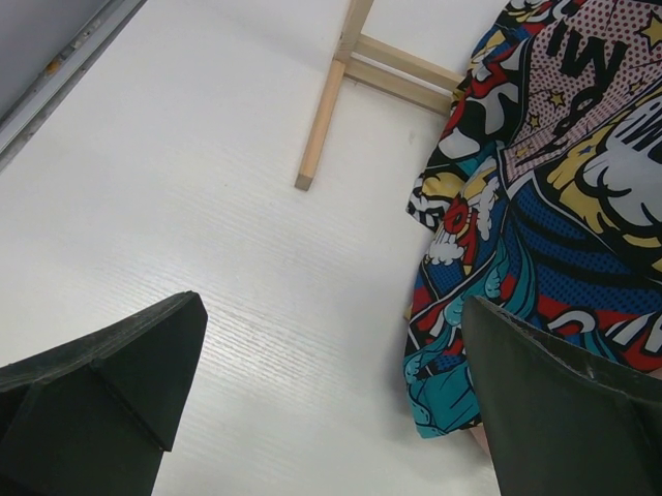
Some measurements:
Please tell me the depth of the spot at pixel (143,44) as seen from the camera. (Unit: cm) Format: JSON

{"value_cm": 37.8}

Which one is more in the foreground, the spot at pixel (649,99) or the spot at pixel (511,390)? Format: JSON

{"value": "spot at pixel (511,390)"}

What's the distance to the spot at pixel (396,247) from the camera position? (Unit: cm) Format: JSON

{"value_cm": 37.9}

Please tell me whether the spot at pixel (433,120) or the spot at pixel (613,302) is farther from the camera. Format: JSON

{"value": "spot at pixel (433,120)"}

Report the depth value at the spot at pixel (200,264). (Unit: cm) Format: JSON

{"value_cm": 33.3}

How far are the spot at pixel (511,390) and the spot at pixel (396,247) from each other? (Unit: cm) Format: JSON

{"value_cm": 28.0}

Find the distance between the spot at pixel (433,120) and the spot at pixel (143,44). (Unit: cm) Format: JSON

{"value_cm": 26.6}

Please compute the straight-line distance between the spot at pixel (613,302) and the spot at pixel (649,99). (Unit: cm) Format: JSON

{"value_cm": 10.2}

